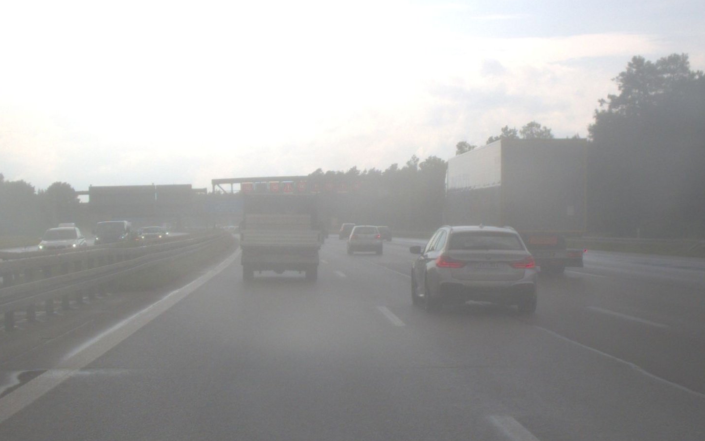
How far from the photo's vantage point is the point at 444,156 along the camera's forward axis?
1910 inches

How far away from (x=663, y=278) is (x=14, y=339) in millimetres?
29690

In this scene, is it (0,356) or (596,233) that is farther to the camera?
(596,233)

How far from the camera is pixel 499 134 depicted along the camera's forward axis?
48.4 meters

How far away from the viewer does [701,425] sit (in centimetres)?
1292

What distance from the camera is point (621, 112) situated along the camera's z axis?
48124mm

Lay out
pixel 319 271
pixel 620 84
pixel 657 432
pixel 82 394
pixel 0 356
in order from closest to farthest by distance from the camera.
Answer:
1. pixel 657 432
2. pixel 82 394
3. pixel 0 356
4. pixel 319 271
5. pixel 620 84

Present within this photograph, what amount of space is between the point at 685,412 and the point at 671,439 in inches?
65.9

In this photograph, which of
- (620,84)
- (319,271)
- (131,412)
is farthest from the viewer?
(620,84)

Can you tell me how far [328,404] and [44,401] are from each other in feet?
8.04

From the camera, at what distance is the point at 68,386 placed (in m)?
15.4

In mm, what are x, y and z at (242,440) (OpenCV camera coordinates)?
(-764, 1519, 11633)

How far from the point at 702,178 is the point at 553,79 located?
5088 millimetres

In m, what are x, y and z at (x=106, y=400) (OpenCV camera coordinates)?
(-2.09, 1.51, 14.15)

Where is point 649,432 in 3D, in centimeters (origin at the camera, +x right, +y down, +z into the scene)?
(220, 156, 1245)

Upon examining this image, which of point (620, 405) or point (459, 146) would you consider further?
point (459, 146)

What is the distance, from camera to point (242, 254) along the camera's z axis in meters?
41.8

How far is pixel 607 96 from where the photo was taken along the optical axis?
4820 cm

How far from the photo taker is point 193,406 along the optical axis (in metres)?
13.9

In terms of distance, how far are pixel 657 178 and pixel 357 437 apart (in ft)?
123

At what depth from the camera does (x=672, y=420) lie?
13.5 meters

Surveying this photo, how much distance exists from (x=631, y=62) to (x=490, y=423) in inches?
1453

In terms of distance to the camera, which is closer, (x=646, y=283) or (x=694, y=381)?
(x=694, y=381)
